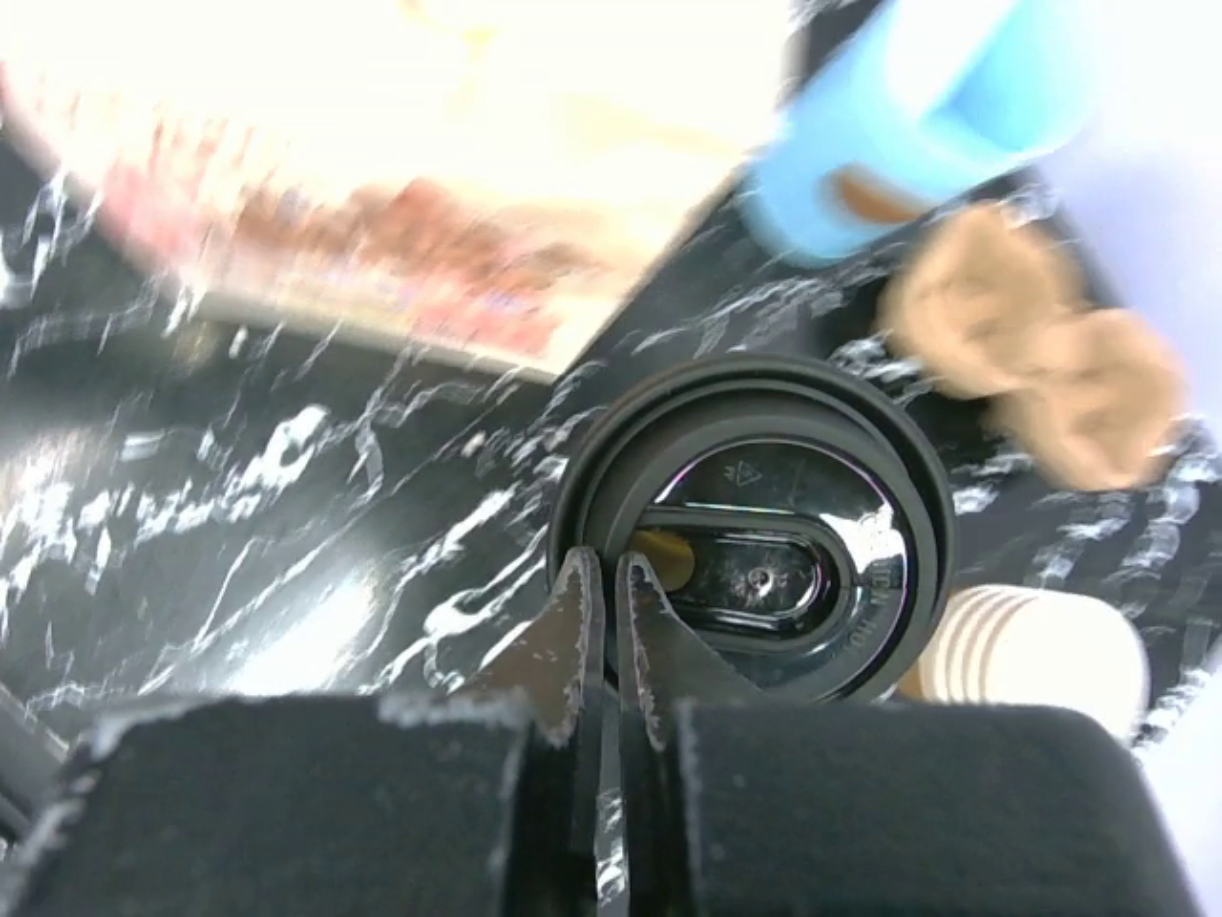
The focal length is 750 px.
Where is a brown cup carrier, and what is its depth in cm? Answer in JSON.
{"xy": [986, 304], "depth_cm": 50.4}
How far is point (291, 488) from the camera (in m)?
0.404
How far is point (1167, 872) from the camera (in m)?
0.030
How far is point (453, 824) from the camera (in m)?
0.042
